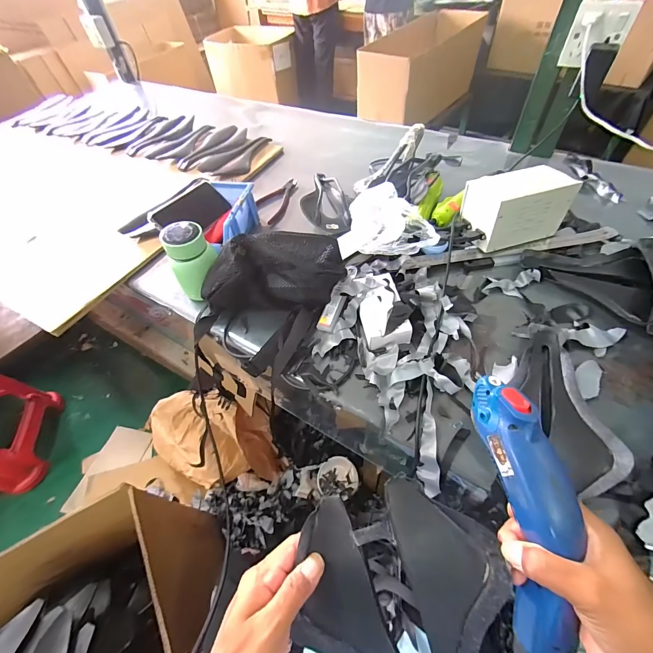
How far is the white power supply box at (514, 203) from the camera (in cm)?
56.1
